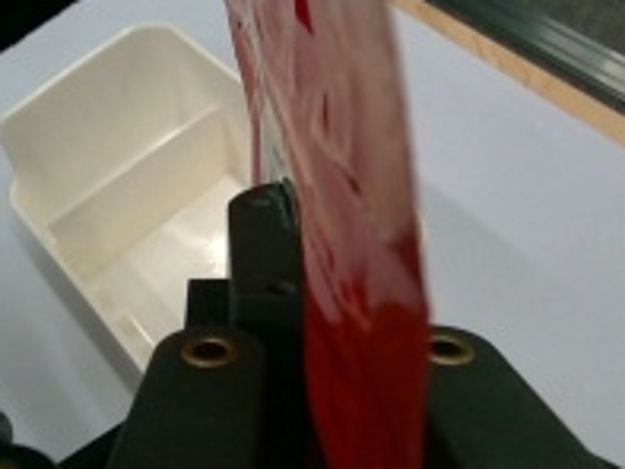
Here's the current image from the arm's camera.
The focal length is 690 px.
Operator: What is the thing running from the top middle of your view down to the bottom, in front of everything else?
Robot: A red and clear plastic packet
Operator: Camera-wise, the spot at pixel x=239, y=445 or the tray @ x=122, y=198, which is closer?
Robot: The spot at pixel x=239, y=445, I think.
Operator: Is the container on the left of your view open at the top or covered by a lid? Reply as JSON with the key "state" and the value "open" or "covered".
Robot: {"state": "open"}
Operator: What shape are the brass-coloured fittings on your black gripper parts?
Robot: They are round rings with a hole in the middle.
